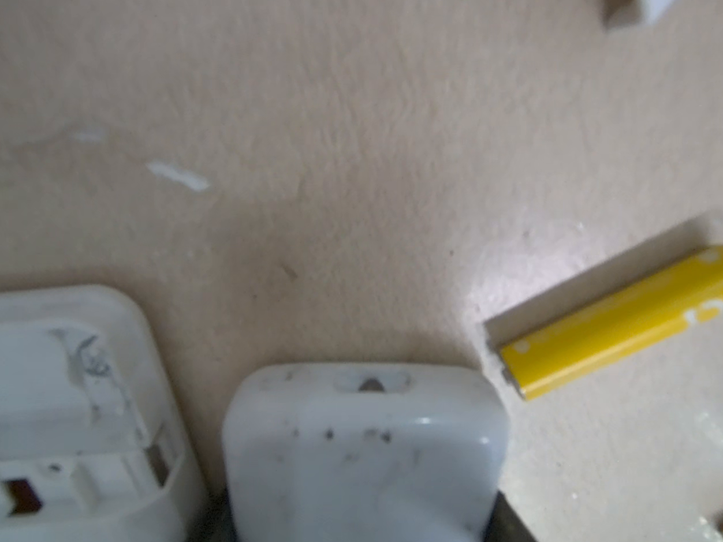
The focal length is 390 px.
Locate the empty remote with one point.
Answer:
(4, 459)

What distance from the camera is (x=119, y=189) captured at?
0.064 meters

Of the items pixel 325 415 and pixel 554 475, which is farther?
pixel 554 475

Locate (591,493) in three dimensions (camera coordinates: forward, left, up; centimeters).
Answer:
(9.8, -5.9, -5.3)

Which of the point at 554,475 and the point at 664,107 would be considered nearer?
the point at 664,107

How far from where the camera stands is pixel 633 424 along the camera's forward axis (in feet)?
0.295

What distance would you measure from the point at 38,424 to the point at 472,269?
3.49 inches

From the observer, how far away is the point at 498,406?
74 mm

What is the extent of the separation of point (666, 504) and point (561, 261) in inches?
3.09

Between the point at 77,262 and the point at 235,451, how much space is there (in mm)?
43

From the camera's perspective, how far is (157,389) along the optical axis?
0.074 m

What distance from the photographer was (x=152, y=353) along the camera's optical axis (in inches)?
2.91

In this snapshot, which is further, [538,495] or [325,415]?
[538,495]

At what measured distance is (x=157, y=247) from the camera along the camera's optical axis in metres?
0.068

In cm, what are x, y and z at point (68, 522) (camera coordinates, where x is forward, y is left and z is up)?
(7.1, 5.6, -4.5)

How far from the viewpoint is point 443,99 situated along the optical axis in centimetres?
6.1

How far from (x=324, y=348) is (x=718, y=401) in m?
0.090

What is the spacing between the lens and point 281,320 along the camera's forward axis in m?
0.075
